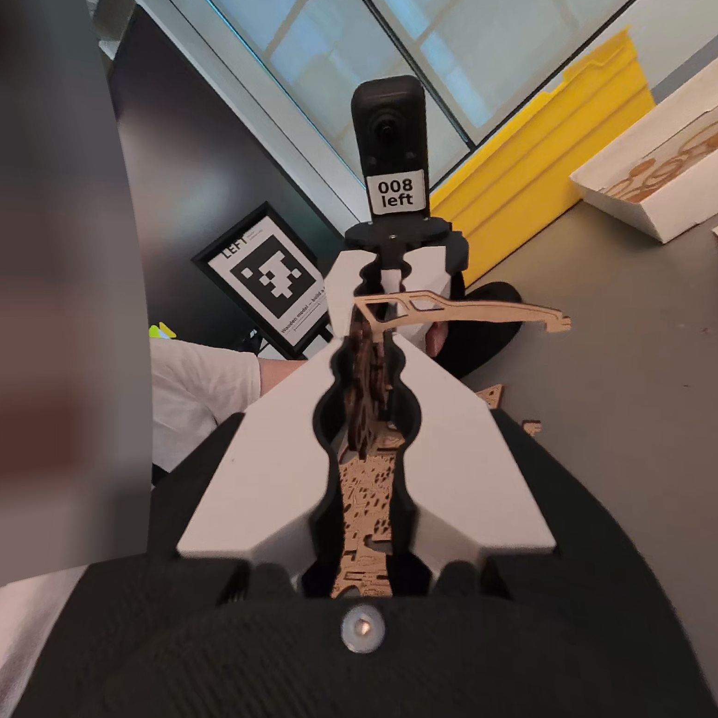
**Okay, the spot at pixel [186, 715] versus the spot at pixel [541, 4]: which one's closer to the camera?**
The spot at pixel [186, 715].

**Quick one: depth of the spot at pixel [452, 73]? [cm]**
240.3 cm.

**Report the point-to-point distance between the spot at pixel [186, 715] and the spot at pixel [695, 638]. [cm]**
12.8 cm.

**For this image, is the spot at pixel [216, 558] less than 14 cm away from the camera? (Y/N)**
Y.

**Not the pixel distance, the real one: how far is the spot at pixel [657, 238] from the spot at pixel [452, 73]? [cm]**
279.8 cm.

